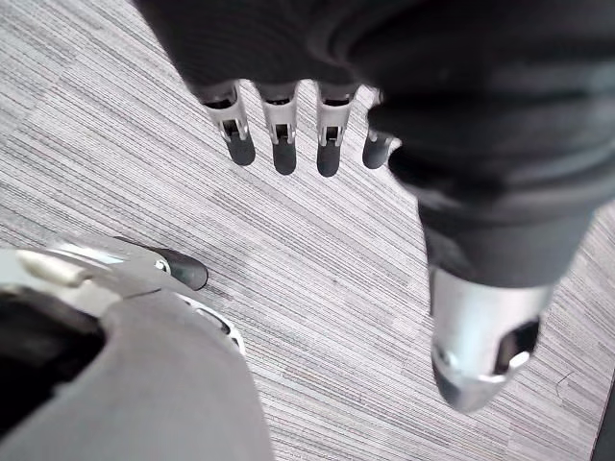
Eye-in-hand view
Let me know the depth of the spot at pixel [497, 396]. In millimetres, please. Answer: It's roughly 992 millimetres from the lens.
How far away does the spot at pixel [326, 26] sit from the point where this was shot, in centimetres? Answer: It's roughly 6.4 centimetres from the lens.
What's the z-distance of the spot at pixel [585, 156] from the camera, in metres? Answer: I'd estimate 0.054 metres.
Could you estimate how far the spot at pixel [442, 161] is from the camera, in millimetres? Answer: Around 63 millimetres.
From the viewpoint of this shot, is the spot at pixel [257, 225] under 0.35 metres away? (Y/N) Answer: N.
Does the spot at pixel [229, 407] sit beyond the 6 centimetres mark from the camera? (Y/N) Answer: Y.
